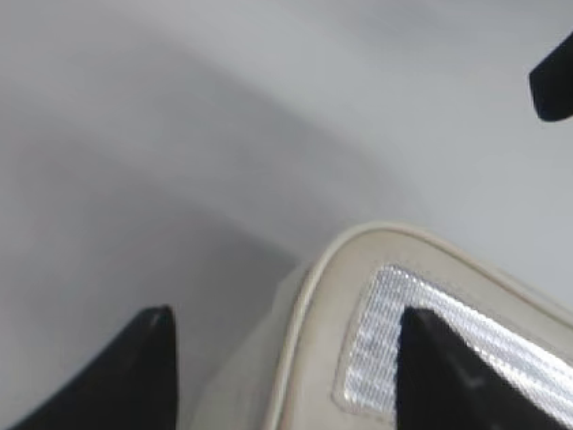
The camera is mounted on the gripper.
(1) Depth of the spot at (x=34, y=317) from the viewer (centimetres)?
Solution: ~31.9 centimeters.
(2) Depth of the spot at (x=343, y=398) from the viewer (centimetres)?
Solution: ~18.9 centimeters.
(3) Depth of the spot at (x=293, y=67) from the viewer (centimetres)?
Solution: ~42.8 centimeters.
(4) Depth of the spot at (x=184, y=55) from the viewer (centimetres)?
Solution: ~41.1 centimeters.
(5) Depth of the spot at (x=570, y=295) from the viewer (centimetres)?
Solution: ~40.2 centimeters.
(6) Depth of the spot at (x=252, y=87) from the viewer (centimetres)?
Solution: ~41.3 centimeters.
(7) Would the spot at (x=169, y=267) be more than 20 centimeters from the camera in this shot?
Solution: Yes.
